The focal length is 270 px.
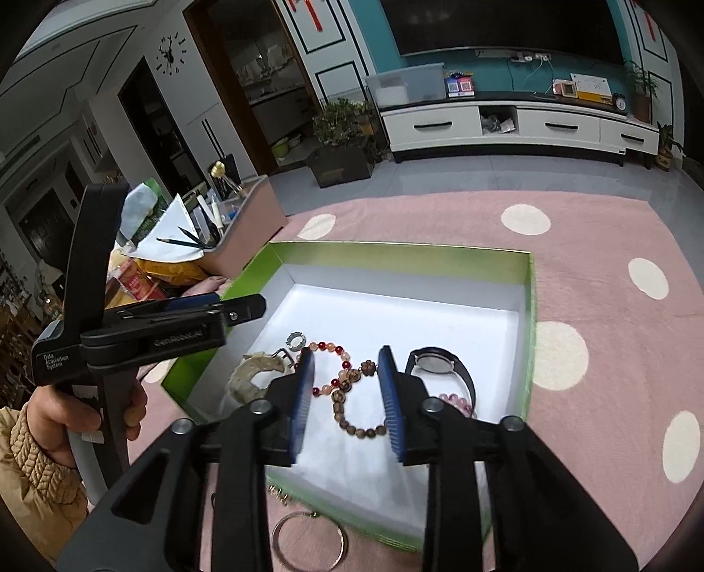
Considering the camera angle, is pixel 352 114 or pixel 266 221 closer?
pixel 266 221

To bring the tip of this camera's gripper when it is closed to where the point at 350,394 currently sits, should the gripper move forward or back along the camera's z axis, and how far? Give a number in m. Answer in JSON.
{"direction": "forward", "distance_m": 0.094}

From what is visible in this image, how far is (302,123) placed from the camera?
317.8 centimetres

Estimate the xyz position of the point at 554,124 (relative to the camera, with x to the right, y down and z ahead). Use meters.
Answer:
(1.219, -0.954, 1.027)

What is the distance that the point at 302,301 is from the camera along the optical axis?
328 millimetres

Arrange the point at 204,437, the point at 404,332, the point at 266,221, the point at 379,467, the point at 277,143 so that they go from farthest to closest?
the point at 277,143 > the point at 266,221 > the point at 404,332 > the point at 379,467 > the point at 204,437

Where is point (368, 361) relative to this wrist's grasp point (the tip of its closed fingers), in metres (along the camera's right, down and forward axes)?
(0.016, 0.031, 0.105)

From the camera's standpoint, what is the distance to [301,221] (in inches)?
18.90

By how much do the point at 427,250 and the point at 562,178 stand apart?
148.3 centimetres

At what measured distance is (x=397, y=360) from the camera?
0.232 meters

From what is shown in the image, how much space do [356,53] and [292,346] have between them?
1.994 metres

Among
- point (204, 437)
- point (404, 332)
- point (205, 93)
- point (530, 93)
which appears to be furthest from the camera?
point (205, 93)

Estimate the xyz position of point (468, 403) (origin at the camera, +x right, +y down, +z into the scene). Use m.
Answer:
(0.092, 0.090, 0.178)

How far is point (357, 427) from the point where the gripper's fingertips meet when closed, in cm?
10.4

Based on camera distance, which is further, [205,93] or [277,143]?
[277,143]

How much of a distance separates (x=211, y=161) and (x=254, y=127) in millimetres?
636

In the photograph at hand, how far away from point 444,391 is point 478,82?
196.4 cm

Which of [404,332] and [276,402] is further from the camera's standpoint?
[404,332]

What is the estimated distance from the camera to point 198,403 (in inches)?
9.22

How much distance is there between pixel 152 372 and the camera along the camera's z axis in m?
0.326

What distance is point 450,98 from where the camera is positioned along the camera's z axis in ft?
4.043

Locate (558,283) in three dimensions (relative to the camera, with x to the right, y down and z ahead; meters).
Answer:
(0.220, -0.002, 0.221)

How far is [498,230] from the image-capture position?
307 millimetres

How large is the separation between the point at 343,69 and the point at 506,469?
2139 millimetres

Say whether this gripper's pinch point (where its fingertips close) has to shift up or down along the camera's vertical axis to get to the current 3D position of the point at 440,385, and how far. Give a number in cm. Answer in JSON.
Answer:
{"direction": "down", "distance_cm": 4.4}

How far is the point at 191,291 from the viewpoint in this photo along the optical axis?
1.320 feet

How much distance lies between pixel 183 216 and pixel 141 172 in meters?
3.525
